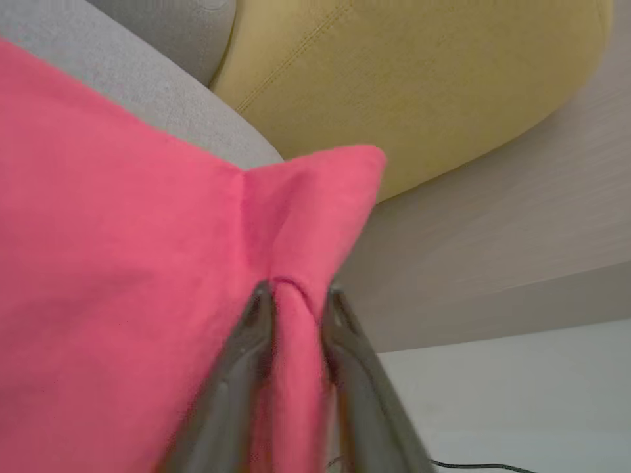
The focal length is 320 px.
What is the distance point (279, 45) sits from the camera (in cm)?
37.1

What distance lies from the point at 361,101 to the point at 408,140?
0.09 metres

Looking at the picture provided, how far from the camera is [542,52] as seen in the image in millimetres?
354

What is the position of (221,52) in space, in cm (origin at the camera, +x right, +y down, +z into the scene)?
(-12.7, -24.9, 44.7)

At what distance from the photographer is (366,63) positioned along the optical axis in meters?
0.35

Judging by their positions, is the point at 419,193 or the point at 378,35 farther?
the point at 419,193

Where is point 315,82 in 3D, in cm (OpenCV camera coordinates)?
(-0.1, -17.0, 37.1)

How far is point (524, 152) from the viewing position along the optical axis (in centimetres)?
44.6

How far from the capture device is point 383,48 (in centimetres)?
34.0

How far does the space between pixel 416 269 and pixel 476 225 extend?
9.9 cm

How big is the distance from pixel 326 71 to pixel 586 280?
0.38 meters

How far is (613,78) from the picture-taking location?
0.41 m

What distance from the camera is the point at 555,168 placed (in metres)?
0.42

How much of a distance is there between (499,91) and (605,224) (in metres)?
0.19

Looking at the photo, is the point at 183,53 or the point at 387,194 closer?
the point at 183,53

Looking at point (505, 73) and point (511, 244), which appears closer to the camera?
point (505, 73)

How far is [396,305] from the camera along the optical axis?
0.49 m

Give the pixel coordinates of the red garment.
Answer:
(35, 249)
